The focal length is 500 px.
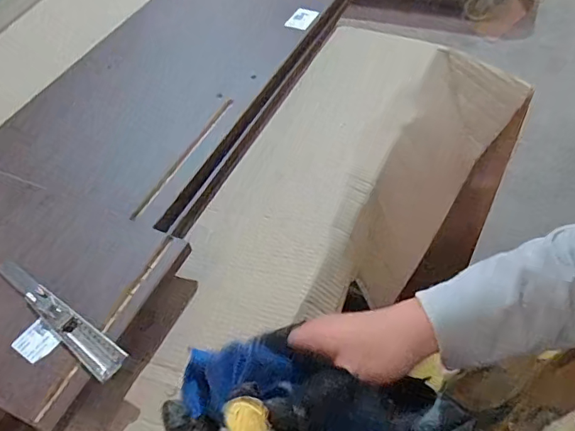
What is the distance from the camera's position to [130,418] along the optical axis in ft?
1.59

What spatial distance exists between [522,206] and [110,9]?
1328 millimetres

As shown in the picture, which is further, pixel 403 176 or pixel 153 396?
pixel 403 176

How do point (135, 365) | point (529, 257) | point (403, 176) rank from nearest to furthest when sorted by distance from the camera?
point (529, 257) < point (135, 365) < point (403, 176)

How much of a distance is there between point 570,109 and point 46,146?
1.76 metres

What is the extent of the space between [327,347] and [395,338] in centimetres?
4.8

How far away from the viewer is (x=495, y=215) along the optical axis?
1621 millimetres

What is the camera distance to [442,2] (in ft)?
6.67

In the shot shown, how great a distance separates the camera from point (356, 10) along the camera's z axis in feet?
6.91

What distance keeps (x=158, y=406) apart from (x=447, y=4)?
6.684 ft

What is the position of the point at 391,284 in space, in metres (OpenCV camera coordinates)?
(0.152, 0.100, 0.715)

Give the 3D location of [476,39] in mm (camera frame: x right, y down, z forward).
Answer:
(824, -764, 2182)

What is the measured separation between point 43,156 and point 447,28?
1.88m

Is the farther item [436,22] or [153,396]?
[436,22]

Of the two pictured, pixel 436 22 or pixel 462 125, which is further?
pixel 436 22

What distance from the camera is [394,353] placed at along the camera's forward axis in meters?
0.34

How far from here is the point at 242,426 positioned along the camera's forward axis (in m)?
0.30

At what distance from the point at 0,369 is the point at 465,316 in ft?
1.43

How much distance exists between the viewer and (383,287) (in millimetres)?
706

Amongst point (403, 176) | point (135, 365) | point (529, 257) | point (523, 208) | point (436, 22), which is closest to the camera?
point (529, 257)

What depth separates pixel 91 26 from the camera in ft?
3.58

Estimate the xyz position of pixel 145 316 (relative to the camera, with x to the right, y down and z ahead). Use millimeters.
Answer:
(-155, 111, 544)

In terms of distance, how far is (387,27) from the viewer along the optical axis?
213.6cm
